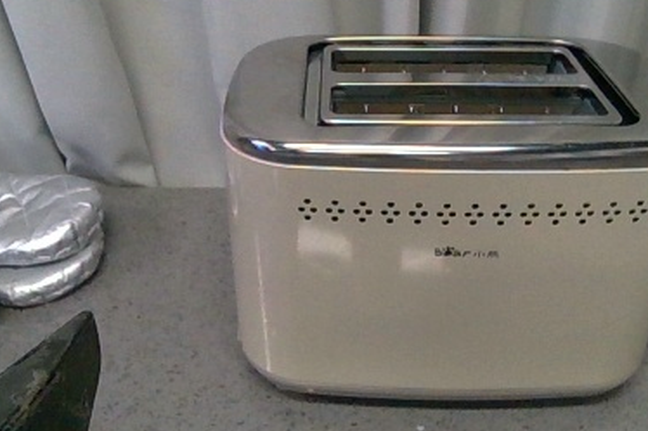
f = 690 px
does the toaster fall within 50 cm of gripper tips
Reply YES or NO.
=> YES.
